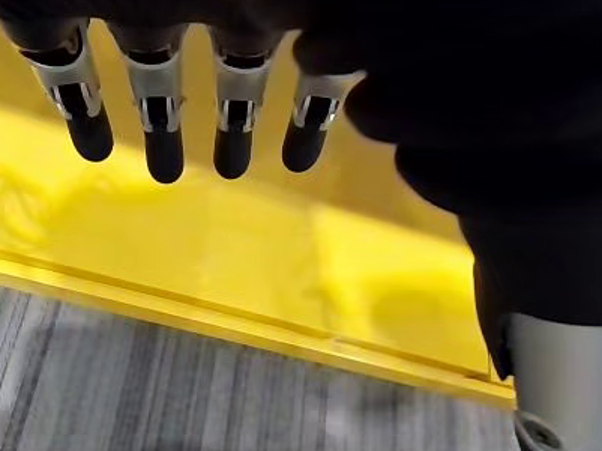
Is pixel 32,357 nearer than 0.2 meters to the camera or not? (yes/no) no
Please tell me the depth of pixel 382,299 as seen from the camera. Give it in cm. 42.3
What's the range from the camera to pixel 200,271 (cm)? 37.4
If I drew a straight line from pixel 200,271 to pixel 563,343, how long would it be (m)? 0.319
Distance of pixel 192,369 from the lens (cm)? 54.1
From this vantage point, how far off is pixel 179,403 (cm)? 52.1
